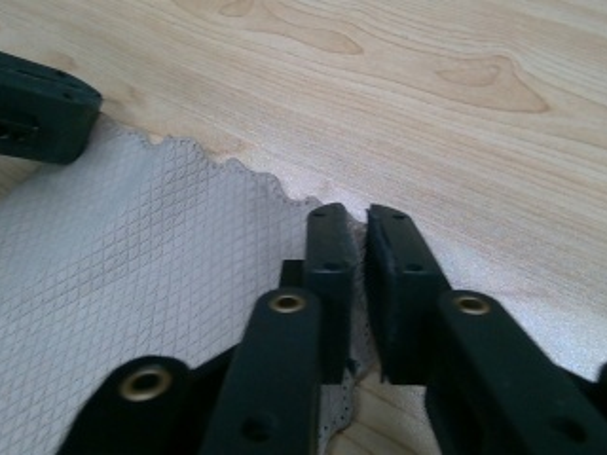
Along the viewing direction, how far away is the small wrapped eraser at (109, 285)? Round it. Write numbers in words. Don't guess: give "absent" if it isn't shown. absent
Find the cloth and give the pixel. Don't guess: give "absent" if it isn't shown. (109, 275)
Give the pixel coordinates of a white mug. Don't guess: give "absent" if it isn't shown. absent
